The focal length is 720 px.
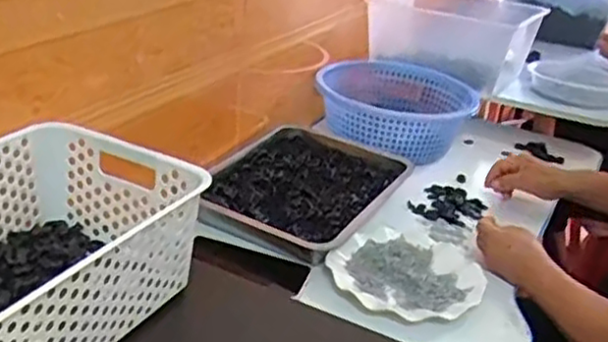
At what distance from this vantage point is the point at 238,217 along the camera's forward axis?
36.91 inches

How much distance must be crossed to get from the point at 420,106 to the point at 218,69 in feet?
1.41

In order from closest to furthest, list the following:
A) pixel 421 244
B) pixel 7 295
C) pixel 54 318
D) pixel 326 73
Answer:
pixel 54 318 < pixel 7 295 < pixel 421 244 < pixel 326 73

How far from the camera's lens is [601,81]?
151.6 centimetres

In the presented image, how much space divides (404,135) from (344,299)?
415 millimetres

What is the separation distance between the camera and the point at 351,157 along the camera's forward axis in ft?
3.79

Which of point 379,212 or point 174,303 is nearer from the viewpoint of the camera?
point 174,303

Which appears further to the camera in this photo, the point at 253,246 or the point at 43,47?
the point at 253,246

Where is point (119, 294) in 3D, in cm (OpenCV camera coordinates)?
(-14.7, 9.8, 56.9)

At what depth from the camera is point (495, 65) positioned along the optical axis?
1523mm

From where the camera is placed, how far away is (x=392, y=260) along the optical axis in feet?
3.00

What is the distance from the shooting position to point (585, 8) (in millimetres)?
1888

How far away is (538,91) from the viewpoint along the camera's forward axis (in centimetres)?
145.0

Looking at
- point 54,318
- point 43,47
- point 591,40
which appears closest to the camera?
point 54,318

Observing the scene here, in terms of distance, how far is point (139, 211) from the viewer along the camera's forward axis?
0.69 metres

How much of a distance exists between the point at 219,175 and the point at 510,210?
49.2 cm

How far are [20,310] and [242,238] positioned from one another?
47.6 centimetres

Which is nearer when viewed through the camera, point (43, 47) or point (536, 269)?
point (43, 47)

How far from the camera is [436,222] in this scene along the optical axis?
3.468ft

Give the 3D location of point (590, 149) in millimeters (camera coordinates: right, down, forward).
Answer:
(581, -43, 1463)

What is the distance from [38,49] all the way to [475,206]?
2.334 feet

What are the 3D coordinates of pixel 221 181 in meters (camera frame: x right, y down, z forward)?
(-0.121, 0.015, 1.045)

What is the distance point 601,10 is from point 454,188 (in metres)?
1.01
